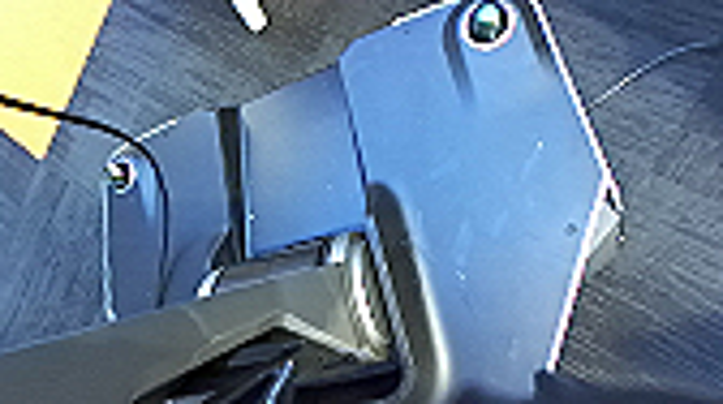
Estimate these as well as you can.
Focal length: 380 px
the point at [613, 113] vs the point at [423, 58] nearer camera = The point at [423, 58]
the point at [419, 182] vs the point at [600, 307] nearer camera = The point at [419, 182]
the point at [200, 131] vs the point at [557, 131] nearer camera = The point at [557, 131]
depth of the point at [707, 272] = 0.559 m
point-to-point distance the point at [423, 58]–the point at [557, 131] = 0.169 m
